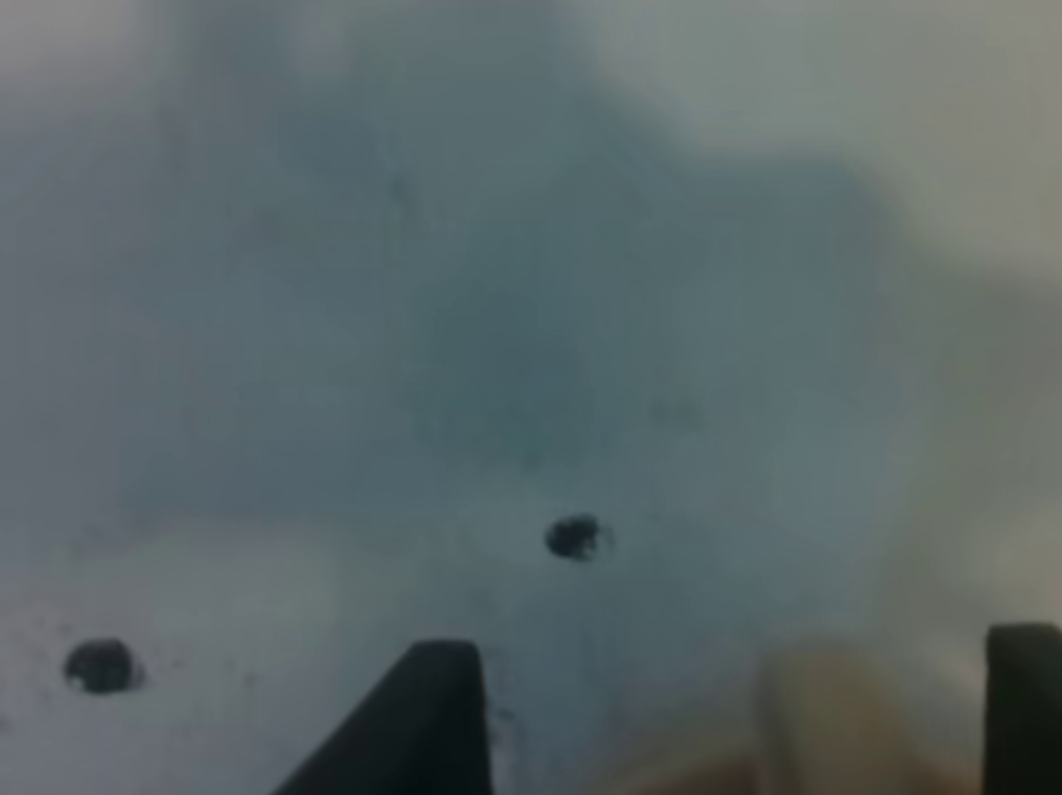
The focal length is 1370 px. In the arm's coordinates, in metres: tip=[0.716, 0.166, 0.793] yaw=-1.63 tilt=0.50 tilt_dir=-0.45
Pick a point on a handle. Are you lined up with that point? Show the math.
Handle: pixel (837, 750)
Where the gripper would land: (655, 600)
Gap right in the image ≈ 0.022 m
Gap up in the image ≈ -0.018 m
Image right, in the arm's axes = (cos(yaw), sin(yaw)) = (cos(-1.63), sin(-1.63)) = (-0.059, -0.998)
Image up, in the arm's axes = (-sin(yaw), cos(yaw)) = (0.998, -0.059)
Move = gap right × image right + gap up × image up = 0.022 × (-0.059, -0.998) + (-0.018) × (0.998, -0.059) = (-0.019, -0.021) m
New position = tip + move = (0.716, 0.166) + (-0.019, -0.021) = (0.697, 0.145) m
Distance to move = √((-0.019)² + (-0.021)²) = 0.028 m
Lined up (within 0.02 m)? 0.028 ≥ 0.02, so no
